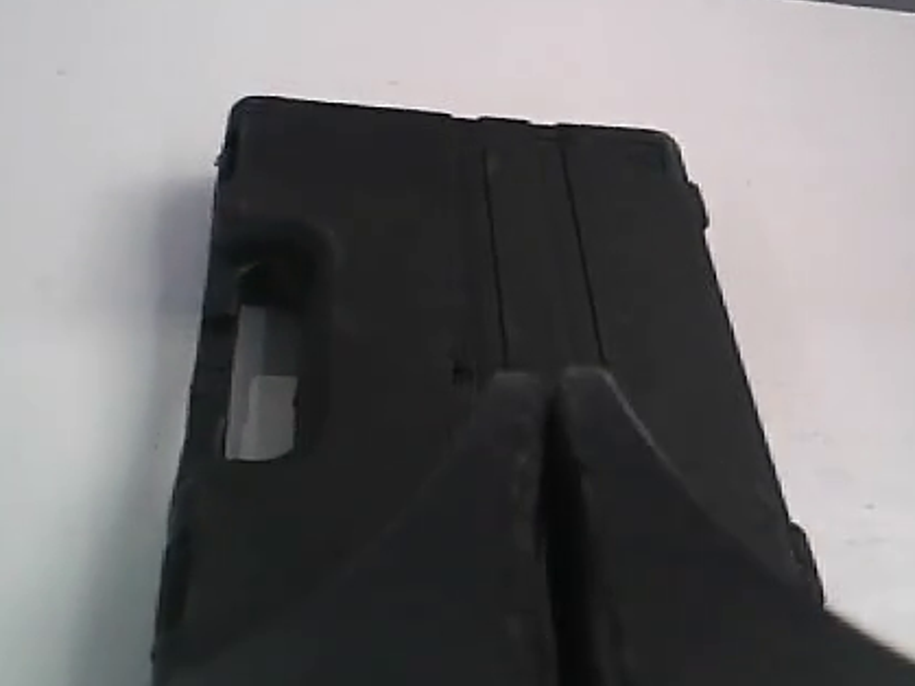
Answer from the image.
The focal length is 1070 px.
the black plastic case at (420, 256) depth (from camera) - 43.0 centimeters
